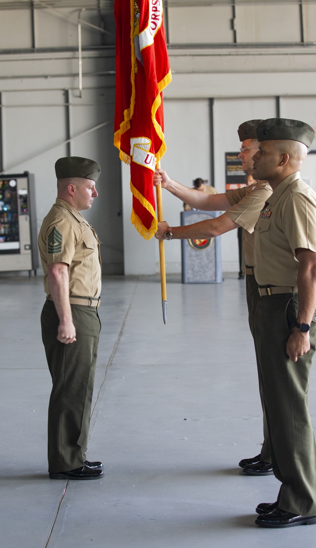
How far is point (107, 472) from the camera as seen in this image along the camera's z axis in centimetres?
302

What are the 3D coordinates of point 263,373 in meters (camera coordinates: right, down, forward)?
(0.46, 0.43, 2.51)

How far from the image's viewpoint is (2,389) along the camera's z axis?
447 centimetres

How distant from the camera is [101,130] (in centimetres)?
1271

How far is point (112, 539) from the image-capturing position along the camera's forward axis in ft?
7.69

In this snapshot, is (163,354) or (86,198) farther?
(163,354)

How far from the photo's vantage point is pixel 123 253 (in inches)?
503

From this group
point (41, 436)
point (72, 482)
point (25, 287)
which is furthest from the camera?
point (25, 287)

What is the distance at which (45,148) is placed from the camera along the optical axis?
12745 millimetres

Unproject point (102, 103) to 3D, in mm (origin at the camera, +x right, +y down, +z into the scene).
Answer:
(-1222, -3766, 12601)

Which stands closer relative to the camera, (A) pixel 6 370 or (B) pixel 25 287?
(A) pixel 6 370

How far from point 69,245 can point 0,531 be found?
4.23ft

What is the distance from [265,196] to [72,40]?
10884 millimetres

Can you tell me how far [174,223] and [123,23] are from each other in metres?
8.97

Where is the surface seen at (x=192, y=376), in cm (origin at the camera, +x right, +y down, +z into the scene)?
(29, 85, 480)

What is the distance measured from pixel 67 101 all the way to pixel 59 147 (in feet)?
3.37

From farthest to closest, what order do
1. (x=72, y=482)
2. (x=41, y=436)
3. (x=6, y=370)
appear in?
(x=6, y=370), (x=41, y=436), (x=72, y=482)

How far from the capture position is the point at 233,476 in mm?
2961

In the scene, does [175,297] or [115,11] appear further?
[175,297]

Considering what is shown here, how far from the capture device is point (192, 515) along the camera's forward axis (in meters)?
2.56

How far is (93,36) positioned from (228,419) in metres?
11.0

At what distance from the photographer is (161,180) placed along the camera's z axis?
3.70m

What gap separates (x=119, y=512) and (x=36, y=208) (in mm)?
10936
